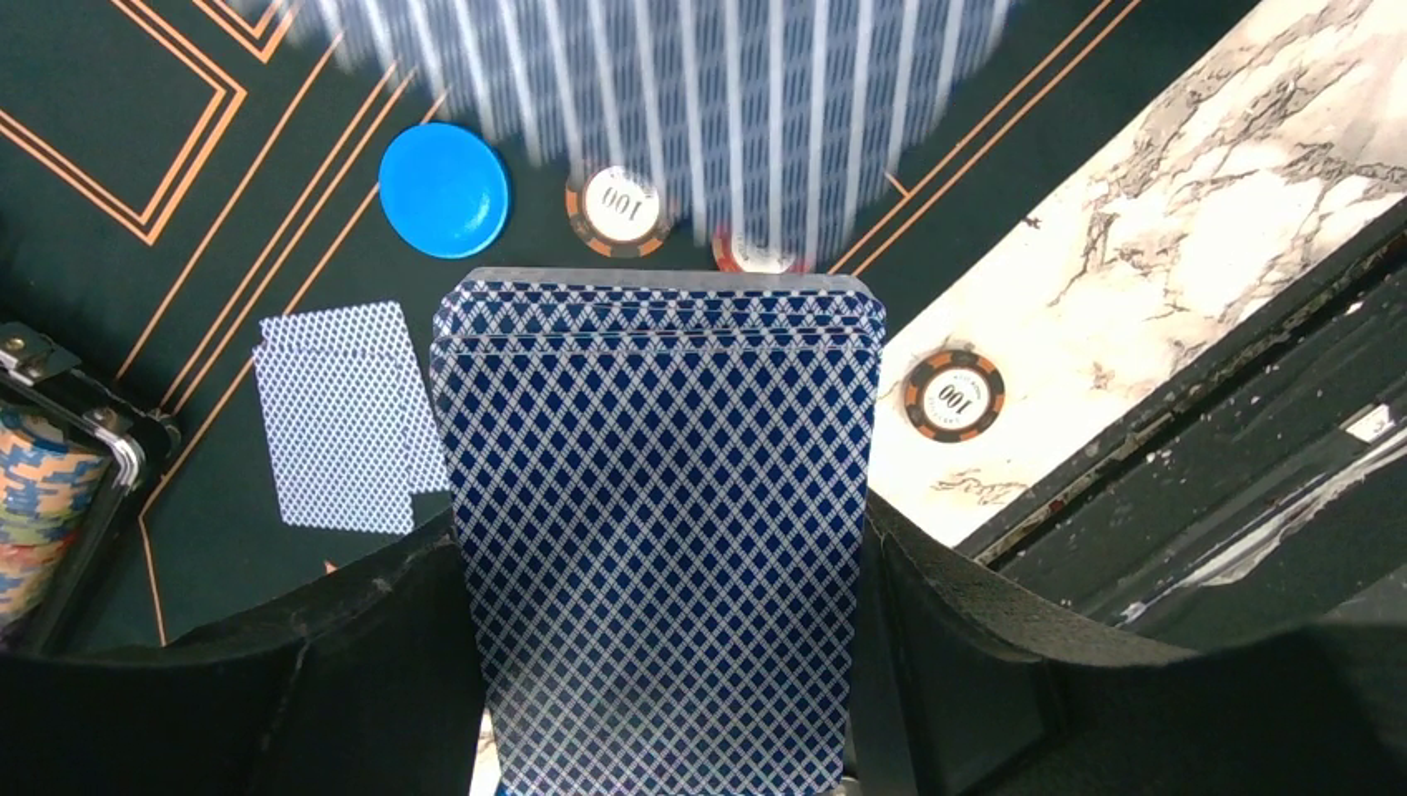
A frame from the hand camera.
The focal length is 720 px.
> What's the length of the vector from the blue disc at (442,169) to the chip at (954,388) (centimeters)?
I'd say 21.7 centimeters.
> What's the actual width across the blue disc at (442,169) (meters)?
Maybe 0.049 meters.
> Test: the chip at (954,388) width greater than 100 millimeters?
nope
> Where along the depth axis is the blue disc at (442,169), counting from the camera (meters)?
Close to 0.269 meters.
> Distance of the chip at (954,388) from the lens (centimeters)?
Maybe 29.1 centimeters.
